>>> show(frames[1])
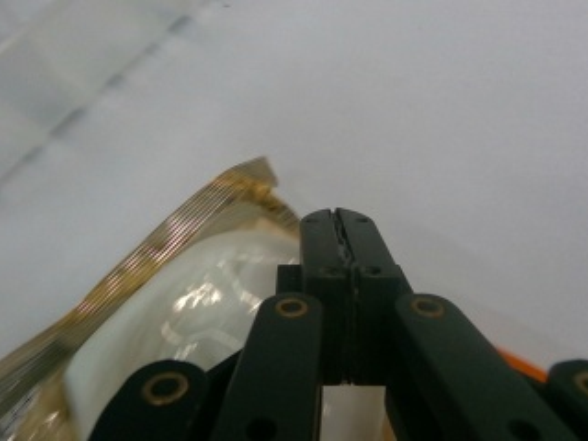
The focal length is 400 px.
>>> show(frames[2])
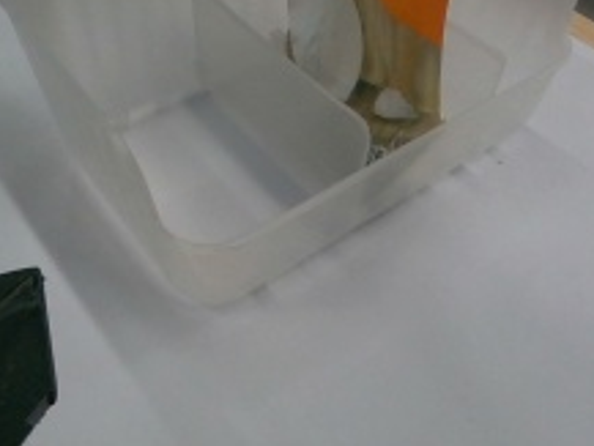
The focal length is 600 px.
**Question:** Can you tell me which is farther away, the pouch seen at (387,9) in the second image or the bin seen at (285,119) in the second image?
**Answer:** It's the bin.

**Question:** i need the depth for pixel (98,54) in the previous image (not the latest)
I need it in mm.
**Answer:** Maybe 167 millimetres.

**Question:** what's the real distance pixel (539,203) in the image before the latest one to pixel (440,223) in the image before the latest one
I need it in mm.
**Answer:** Straight line: 47 millimetres.

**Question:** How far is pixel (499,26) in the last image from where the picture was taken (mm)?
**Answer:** 323 millimetres.

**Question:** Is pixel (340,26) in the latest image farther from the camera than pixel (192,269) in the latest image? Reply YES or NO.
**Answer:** YES

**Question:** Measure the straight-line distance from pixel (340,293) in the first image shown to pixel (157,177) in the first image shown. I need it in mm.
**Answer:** They're about 119 millimetres apart.

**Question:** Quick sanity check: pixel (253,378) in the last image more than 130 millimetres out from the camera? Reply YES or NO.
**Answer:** YES

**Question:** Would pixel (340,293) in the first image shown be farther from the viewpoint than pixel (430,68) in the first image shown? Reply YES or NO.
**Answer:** NO

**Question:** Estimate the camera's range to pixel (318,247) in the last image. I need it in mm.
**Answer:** 260 millimetres, roughly.

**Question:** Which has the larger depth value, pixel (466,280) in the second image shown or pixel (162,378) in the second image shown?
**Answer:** Pixel (466,280) in the second image shown is further.

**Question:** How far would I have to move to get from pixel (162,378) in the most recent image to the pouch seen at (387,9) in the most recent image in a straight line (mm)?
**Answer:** Best guess: 160 millimetres.

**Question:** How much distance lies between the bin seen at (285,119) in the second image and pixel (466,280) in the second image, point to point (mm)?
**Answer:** My estimate is 108 millimetres.

